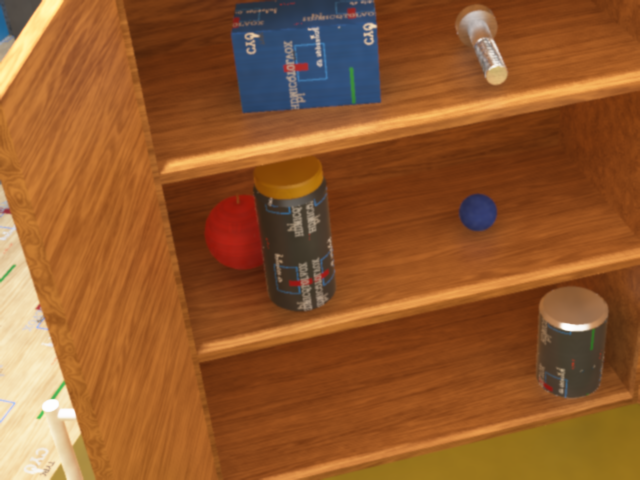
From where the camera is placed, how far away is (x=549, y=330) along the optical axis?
3.696 feet

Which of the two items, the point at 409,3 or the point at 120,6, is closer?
the point at 120,6

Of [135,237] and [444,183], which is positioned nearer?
[135,237]

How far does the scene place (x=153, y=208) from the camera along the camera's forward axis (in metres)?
0.86

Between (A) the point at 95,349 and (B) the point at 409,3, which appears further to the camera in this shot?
(B) the point at 409,3

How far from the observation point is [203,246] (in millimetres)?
1122

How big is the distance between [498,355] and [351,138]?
460mm

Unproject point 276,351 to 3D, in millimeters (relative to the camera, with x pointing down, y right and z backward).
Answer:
(138, -54, -1279)

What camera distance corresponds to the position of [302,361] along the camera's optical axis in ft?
4.13

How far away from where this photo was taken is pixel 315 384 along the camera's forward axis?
1.23 meters

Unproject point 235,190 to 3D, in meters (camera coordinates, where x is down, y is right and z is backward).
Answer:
(-0.056, -0.095, -1.160)

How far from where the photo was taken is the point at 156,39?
103.7cm

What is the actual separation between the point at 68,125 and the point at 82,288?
10.6cm

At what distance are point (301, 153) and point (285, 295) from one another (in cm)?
17.7

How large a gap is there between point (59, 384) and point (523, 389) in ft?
5.36

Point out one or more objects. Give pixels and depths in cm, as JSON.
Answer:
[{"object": "bolt", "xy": [479, 37], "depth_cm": 95.5}, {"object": "box", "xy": [306, 54], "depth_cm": 89.9}]

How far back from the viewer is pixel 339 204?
116.5cm

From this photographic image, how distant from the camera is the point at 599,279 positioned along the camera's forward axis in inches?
46.82
